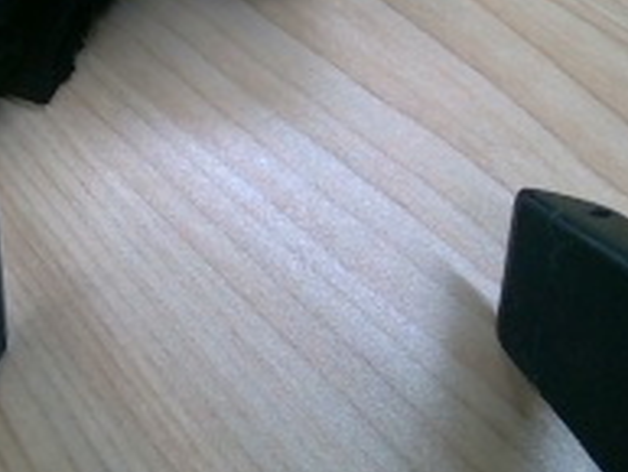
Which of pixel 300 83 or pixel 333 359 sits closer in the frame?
pixel 333 359

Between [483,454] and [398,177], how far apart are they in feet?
0.143

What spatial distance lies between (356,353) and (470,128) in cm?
4.6

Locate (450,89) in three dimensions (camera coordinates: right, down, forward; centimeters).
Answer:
(2.4, -2.6, 13.0)

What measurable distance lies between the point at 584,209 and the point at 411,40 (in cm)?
5.8

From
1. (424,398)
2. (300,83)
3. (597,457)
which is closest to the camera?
(597,457)

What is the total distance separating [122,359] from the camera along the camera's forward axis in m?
0.100

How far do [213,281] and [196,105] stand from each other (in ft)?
0.107

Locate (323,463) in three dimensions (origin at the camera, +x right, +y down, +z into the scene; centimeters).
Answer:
(0.1, 3.1, 9.9)

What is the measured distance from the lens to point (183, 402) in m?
0.099

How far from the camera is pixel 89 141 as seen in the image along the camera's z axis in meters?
0.114

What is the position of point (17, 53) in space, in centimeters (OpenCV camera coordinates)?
(-5.0, -3.1, 11.3)

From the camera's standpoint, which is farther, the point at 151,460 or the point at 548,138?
the point at 548,138

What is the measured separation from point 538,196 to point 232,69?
59 millimetres

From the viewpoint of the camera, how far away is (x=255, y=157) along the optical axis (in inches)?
4.63

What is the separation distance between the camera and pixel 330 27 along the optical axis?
132 millimetres

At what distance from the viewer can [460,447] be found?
103mm

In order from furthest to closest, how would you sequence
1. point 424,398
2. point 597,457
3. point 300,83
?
1. point 300,83
2. point 424,398
3. point 597,457

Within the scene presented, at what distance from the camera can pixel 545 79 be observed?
0.134 meters

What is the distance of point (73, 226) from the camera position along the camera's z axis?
0.352 feet

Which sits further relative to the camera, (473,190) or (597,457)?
(473,190)

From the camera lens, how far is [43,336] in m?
0.099

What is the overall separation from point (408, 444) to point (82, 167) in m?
0.064
